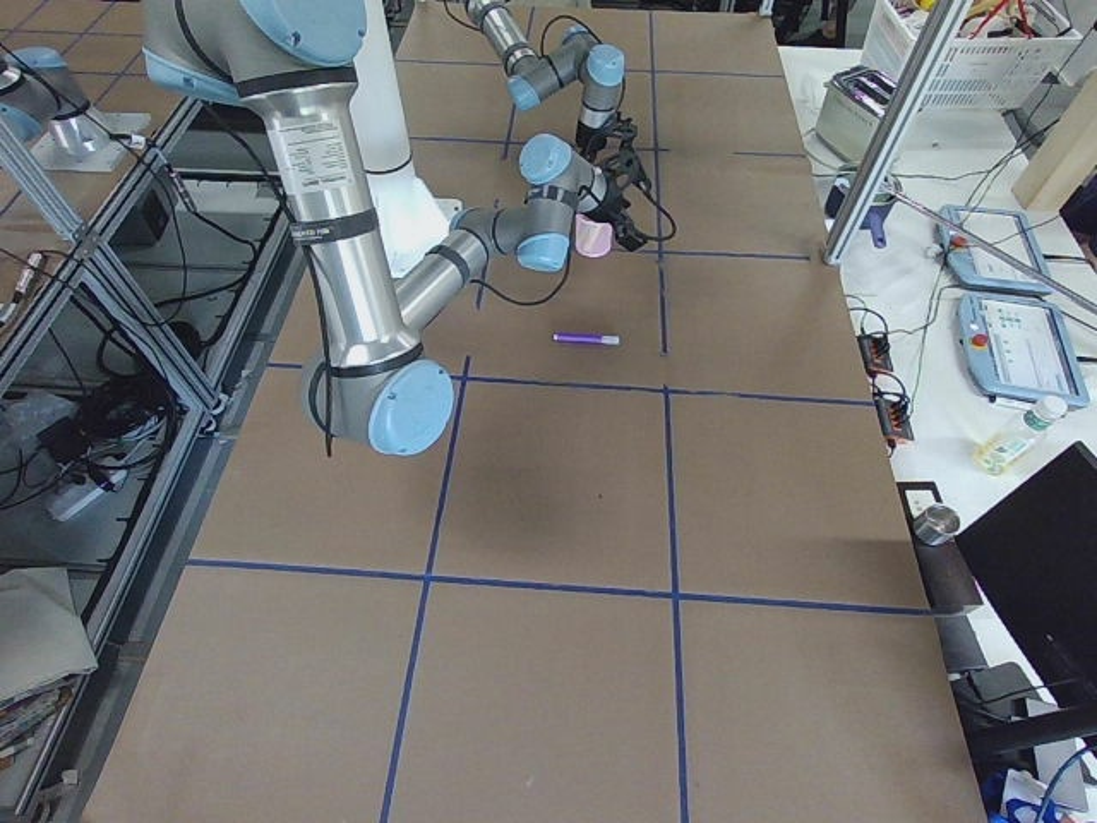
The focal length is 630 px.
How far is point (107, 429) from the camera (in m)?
1.98
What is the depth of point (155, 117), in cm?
183.4
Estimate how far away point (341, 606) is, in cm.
100.1
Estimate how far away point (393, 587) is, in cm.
101.9
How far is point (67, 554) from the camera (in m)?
1.81
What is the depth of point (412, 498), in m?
1.11
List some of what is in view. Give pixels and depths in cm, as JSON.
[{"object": "purple highlighter pen", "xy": [578, 338], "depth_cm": 130.7}, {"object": "metal grabber stick", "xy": [1068, 292], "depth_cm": 151.2}, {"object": "black monitor", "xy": [1032, 549], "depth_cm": 85.2}, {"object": "steel cup", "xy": [938, 525], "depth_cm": 109.3}, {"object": "white toaster", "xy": [856, 100], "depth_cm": 176.7}, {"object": "aluminium frame post", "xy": [943, 30], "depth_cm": 101.5}]
